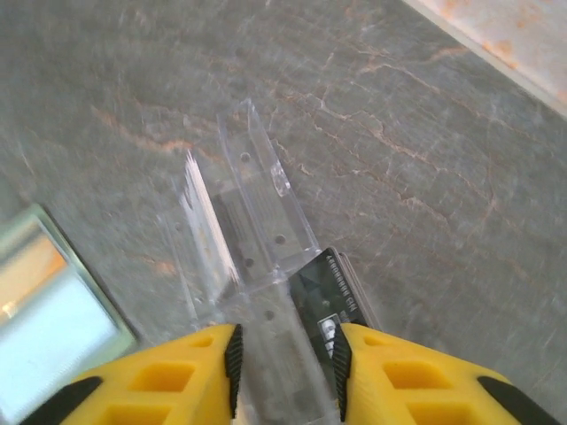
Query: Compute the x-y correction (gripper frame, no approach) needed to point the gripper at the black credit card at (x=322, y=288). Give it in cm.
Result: Right 1.7 cm, down 3.6 cm
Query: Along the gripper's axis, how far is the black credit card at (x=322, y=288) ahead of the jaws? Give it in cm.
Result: 6.7 cm
